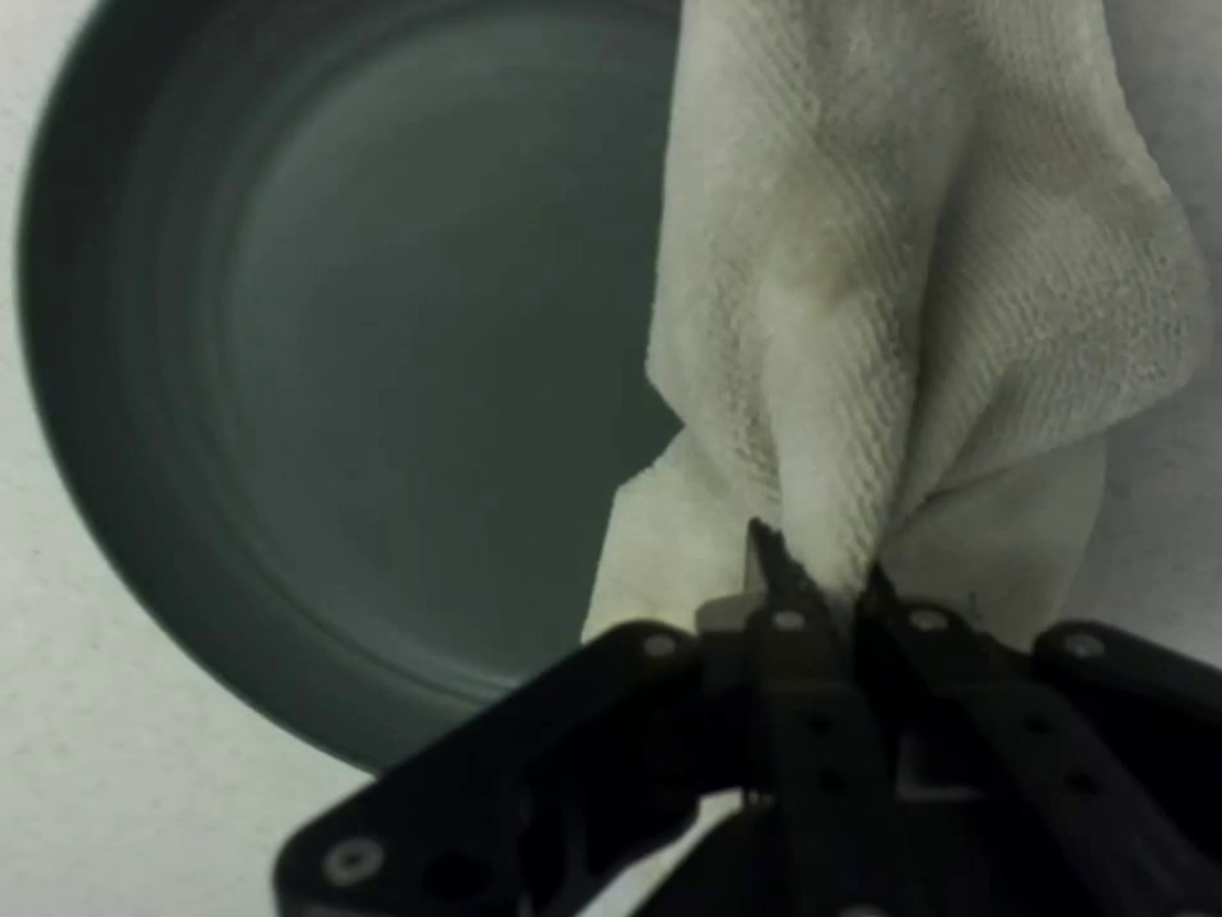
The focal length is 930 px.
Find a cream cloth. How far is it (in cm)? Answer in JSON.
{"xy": [812, 269], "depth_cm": 15.3}
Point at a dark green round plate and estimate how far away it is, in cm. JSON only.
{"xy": [407, 343], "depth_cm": 25.0}
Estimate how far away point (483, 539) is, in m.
0.274
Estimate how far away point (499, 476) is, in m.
0.265
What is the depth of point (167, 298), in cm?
23.3
